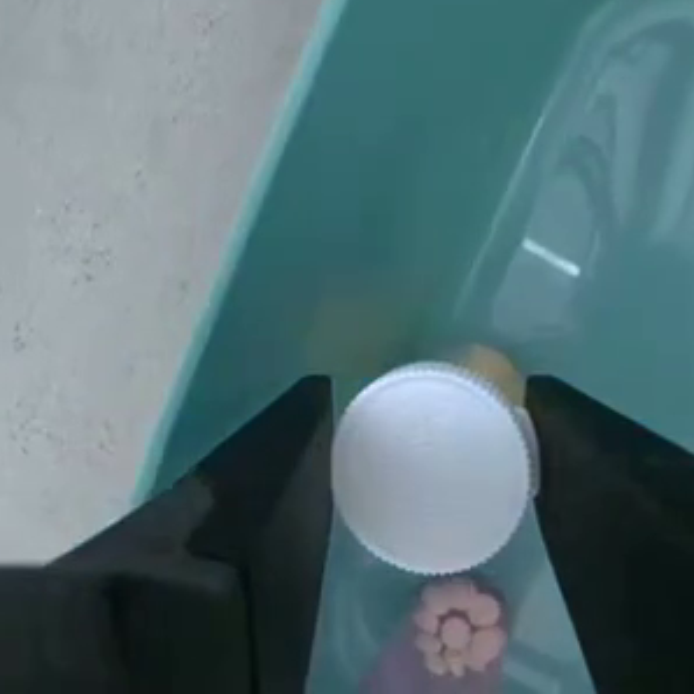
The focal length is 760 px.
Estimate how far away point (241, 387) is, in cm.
10.7
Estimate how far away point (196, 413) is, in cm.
9.9
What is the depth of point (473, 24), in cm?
12.1
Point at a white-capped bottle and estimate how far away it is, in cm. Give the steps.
Position in the image: (429, 466)
Endpoints: (340, 418), (520, 521)
Apparent size = √((520 − 340)² + (521 − 418)²) = 207 px
True size ≈ 2.6 cm
Depth = focal length × true size / apparent size = 760 × 2.6 / 207 = 9.5 cm
